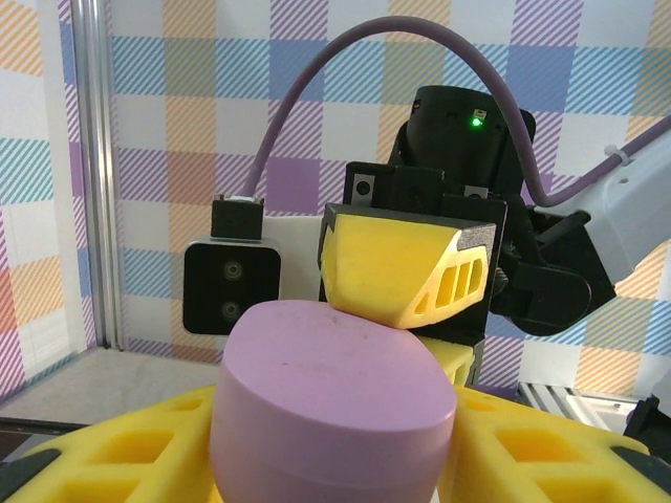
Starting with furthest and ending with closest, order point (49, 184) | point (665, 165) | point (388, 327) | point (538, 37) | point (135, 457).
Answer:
point (49, 184) → point (538, 37) → point (665, 165) → point (388, 327) → point (135, 457)

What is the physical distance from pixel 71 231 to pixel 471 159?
0.677 meters

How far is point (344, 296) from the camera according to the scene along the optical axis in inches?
3.73

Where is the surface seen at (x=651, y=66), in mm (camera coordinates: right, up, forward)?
(445, 258, 564)

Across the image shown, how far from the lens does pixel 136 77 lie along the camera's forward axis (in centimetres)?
67.0

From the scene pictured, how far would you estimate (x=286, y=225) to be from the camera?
0.188m

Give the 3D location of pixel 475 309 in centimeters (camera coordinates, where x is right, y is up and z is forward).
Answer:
(5.6, -2.2, 15.7)

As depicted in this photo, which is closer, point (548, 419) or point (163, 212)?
point (548, 419)

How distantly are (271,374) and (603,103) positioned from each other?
69.2 centimetres

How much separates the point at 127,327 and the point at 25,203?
0.949 ft

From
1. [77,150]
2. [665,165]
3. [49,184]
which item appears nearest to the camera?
[665,165]

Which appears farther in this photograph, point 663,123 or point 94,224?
point 94,224

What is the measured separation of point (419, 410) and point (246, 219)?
131mm

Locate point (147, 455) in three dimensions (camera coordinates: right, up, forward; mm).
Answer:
(-30, -34, 68)

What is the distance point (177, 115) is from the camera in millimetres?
674

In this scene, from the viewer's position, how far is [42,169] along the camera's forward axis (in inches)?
23.91

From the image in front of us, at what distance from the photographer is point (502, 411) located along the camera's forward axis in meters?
0.075

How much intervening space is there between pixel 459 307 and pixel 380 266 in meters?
0.034

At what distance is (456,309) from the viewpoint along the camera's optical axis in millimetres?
117

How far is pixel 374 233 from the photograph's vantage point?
0.349 feet

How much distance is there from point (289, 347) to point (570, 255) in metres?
0.223

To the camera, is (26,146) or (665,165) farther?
(26,146)

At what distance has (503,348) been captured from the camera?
2.192 ft
